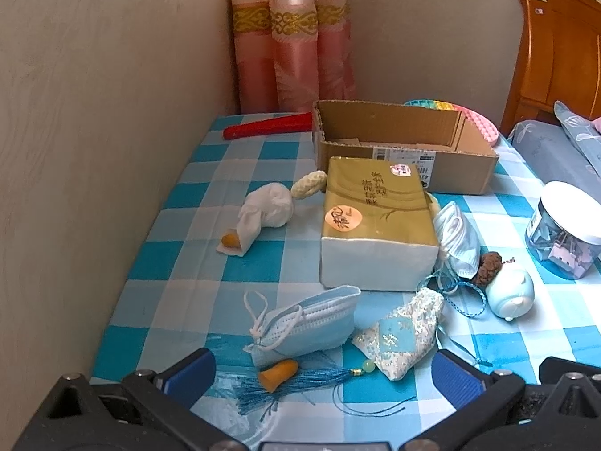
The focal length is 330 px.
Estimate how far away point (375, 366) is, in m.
0.238
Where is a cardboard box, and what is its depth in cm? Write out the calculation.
Location: (378, 238)
Opposite edges: (323, 221), (434, 228)
Apparent span = √((434 - 323)² + (228 - 221)²) = 111 px
Actual span ≈ 9.1 cm
Distance from the camera = focal length × actual span / apparent span = 330 × 9.1 / 111 = 27.1 cm
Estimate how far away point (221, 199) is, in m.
0.385
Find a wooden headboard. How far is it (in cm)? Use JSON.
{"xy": [566, 51], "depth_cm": 75.2}
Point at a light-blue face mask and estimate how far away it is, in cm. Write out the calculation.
Location: (319, 322)
Opposite edges: (249, 331), (354, 324)
Apparent span = √((354 - 249)² + (331 - 324)²) = 105 px
Actual span ≈ 7.6 cm
Distance from the camera = focal length × actual span / apparent span = 330 × 7.6 / 105 = 23.9 cm
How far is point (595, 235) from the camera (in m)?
0.257
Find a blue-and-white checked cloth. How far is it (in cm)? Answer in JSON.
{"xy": [180, 302], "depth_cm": 28.3}
